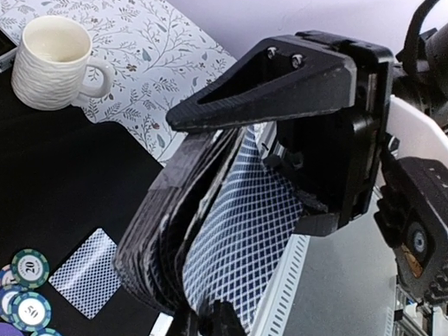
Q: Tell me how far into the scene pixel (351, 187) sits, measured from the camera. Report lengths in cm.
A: Pixel (351, 187) sits about 14.4cm away.
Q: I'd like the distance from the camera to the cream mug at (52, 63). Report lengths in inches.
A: That's 10.5in.
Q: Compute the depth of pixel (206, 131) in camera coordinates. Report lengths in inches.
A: 4.6in from the camera.
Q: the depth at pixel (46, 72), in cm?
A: That's 27.2cm.
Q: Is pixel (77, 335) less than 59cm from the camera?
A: yes
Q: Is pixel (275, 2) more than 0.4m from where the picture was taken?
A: yes
